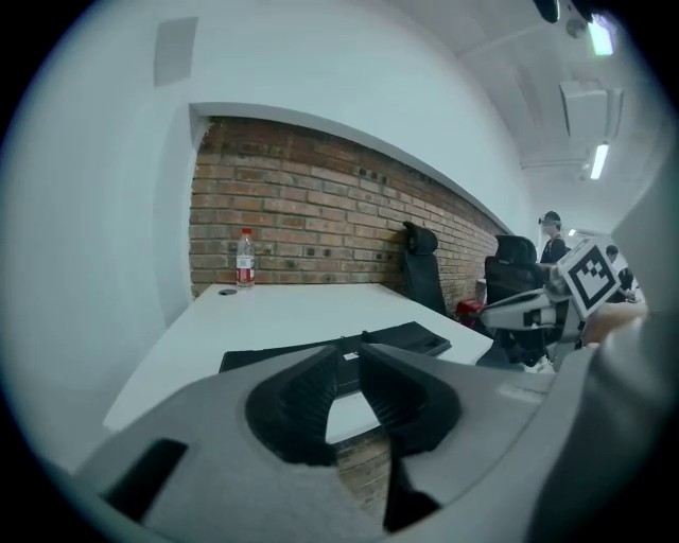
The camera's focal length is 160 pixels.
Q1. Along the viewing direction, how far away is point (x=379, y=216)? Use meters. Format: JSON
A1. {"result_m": 0.792}

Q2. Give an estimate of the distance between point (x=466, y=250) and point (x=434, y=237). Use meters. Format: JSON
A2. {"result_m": 0.692}

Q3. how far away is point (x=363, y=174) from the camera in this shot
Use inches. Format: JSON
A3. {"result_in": 28.0}

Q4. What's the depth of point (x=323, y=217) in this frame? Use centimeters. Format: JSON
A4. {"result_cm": 67.8}

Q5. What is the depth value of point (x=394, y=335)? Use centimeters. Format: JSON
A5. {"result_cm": 33.8}

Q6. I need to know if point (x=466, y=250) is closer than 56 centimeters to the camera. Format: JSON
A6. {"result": false}

